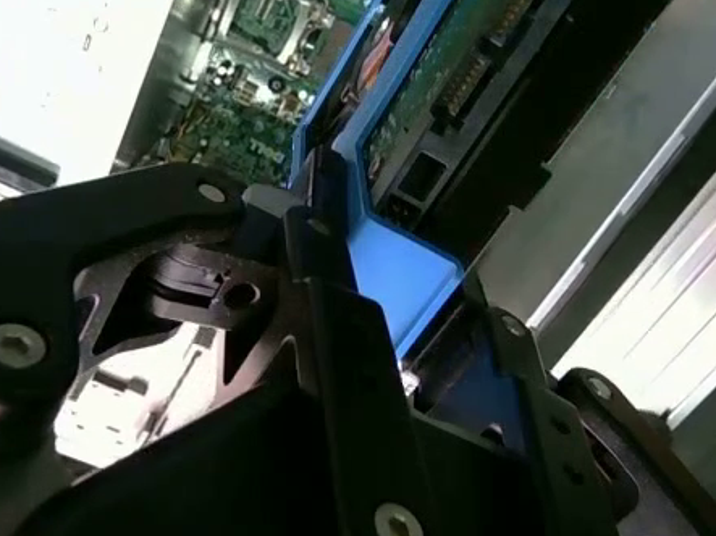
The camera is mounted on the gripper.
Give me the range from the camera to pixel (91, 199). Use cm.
about 9.3 cm
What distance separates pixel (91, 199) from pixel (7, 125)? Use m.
about 0.254 m
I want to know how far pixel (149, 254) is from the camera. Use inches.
about 3.7 in
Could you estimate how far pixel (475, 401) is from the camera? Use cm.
about 11.6 cm
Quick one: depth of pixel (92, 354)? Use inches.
about 3.7 in
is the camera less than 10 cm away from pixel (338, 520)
yes
